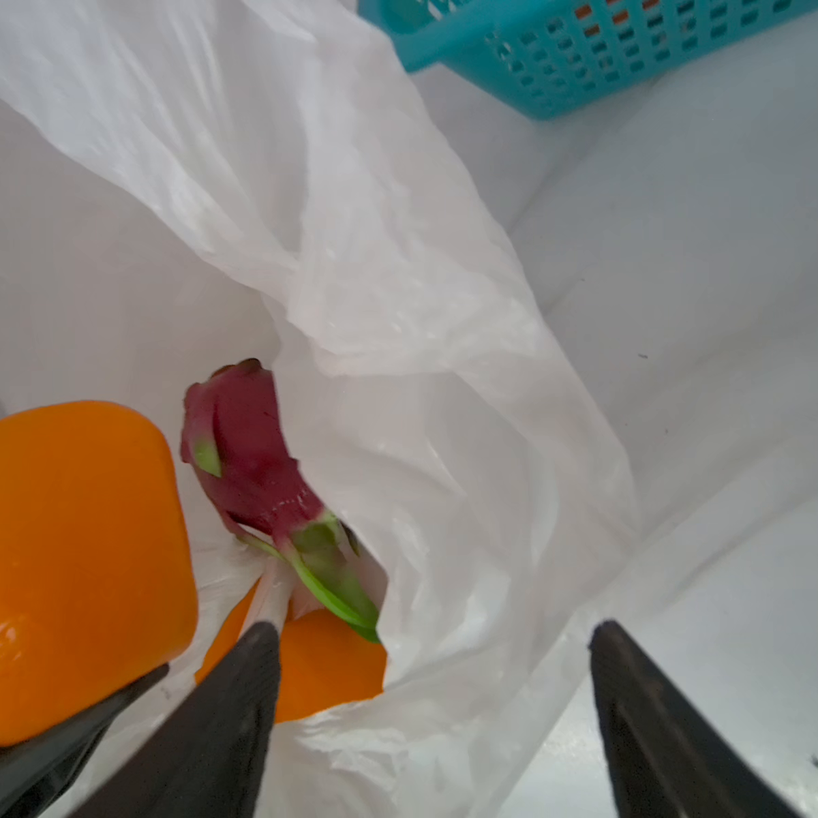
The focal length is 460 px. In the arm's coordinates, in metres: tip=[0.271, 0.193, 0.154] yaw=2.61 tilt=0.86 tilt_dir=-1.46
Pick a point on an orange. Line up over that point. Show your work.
Orange: pixel (33, 567)
Spot straight below the gripper: (599, 554)
Error right in the image: about -0.060 m
Error up in the image: about 0.017 m (as if seen from straight overhead; perspective puts the point's pixel below the landing spot)
Image right, in the arm's axes = (cos(yaw), sin(yaw)) = (cos(2.61), sin(2.61)) = (-0.862, 0.507)
Image up, in the arm's axes = (-sin(yaw), cos(yaw)) = (-0.507, -0.862)
Move = error right * image right + error up * image up = -0.060 * (-0.862, 0.507) + 0.017 * (-0.507, -0.862) = (0.043, -0.045) m
New position = tip + move = (0.271, 0.193) + (0.043, -0.045) = (0.314, 0.148) m
Distance to move = sqrt(0.043^2 + (-0.045)^2) = 0.062 m
Lined up to begin with (within 0.02 m)? 0.062 >= 0.02, so no
